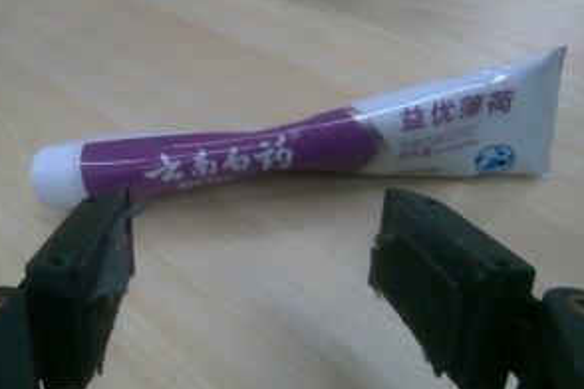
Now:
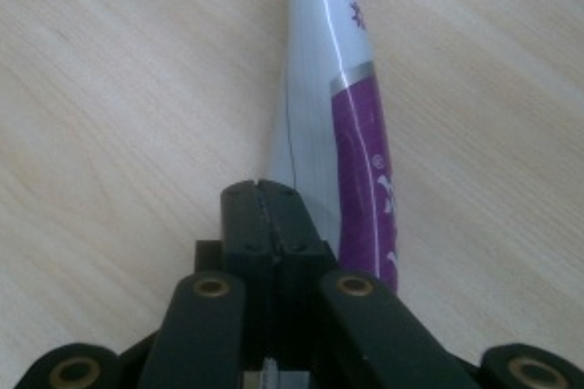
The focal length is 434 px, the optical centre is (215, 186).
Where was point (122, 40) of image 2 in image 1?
[345, 283]
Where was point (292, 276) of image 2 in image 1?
on the gripper
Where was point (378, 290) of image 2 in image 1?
on the gripper
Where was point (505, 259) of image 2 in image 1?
out of view
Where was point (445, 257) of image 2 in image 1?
out of view
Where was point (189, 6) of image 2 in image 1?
hidden
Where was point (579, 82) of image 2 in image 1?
out of view
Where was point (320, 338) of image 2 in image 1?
on the gripper
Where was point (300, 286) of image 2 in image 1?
on the gripper
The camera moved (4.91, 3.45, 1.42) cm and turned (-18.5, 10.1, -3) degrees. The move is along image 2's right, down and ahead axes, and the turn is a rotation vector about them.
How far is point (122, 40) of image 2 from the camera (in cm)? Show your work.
Same point in image 1: (345, 283)
Lens distortion: small
Without the rotation = (345, 283) rotated by (18.5, -10.1, 3) degrees = (261, 144)
Shift in x = 261 - 122 = 139 px
Pixels from centre = 261 - 215 = 46 px
Depth = (focal length * move right - pixels from centre * move ahead) / shift = (434 * 4.91 - 46 * 1.42) / 139 = (2130.94 - 65.32) / 139 = 2065.62 / 139 = 14.9 cm
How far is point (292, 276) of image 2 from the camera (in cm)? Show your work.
Same point in image 1: it moves with the camera, so can't triangulate
Estimated depth ≈ 7.7 cm
